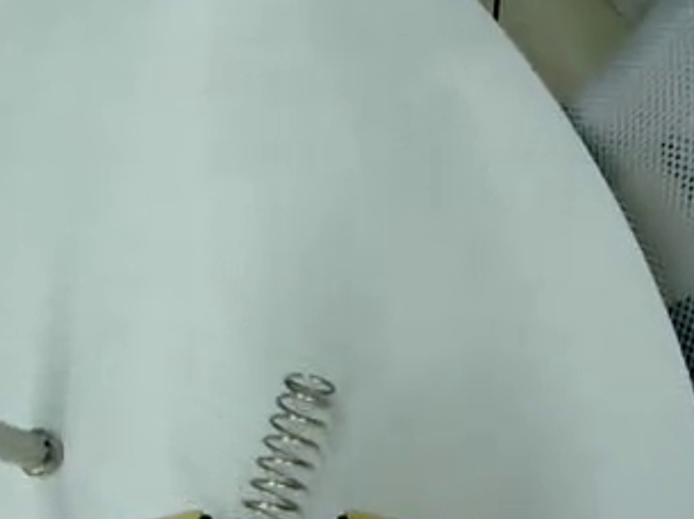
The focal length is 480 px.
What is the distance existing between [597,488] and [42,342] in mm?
192

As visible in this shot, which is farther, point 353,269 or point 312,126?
point 312,126

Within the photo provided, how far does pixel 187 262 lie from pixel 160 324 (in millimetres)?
24

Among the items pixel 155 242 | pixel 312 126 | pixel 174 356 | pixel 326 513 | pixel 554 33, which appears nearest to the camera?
pixel 326 513

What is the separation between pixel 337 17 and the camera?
24.0 centimetres

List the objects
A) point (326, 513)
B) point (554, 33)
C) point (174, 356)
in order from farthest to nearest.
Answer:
point (554, 33), point (174, 356), point (326, 513)

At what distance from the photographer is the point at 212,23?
23.5 cm

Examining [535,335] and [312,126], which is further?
[312,126]

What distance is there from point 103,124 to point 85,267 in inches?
3.04

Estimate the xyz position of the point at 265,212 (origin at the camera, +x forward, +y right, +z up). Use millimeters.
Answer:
(170, -29, 17)

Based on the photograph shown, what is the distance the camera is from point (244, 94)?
0.203 meters

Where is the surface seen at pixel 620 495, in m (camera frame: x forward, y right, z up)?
(0.126, 0.093, -0.072)

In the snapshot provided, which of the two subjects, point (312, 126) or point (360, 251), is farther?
point (312, 126)

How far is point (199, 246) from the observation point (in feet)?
0.532

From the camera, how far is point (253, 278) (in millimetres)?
157

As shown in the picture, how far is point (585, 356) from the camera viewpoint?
150 millimetres

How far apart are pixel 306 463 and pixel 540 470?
0.072m

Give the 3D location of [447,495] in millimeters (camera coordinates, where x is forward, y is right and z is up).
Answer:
(125, 31, -66)

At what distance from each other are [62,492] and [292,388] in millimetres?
80

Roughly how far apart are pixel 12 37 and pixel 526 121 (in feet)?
1.032

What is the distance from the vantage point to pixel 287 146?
18.7cm

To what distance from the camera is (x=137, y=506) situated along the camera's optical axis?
117 mm

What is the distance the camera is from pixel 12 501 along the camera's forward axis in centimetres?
11.1
